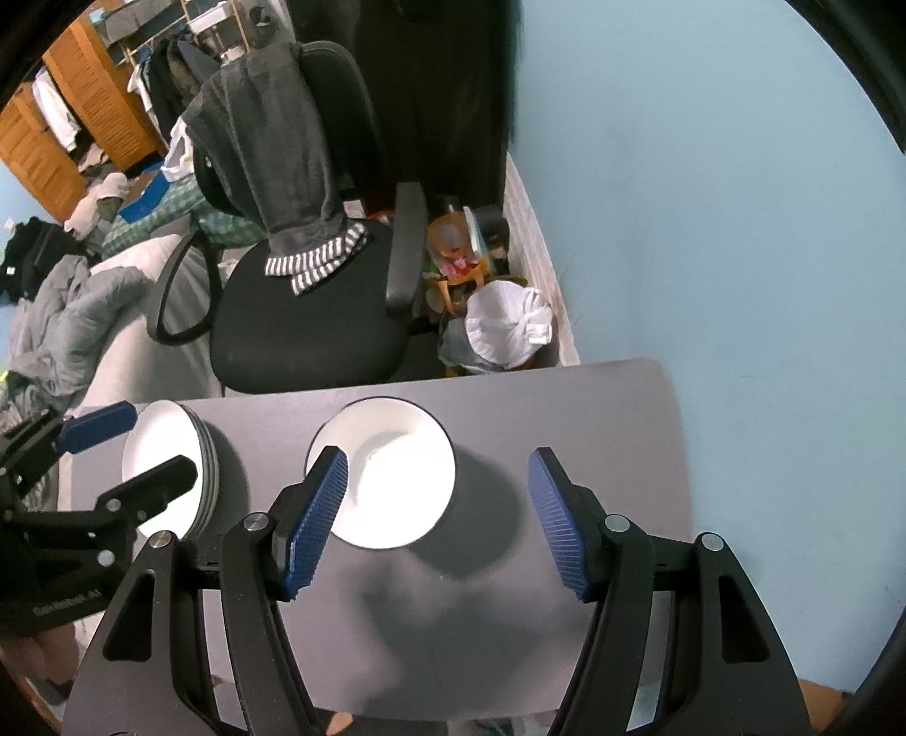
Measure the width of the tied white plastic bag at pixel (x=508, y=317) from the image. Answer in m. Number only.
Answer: 0.192
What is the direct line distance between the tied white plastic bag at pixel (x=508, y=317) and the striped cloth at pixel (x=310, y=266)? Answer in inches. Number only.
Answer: 17.0
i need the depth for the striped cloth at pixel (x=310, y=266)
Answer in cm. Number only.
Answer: 67.6
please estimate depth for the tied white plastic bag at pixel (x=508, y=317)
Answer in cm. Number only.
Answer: 72.7
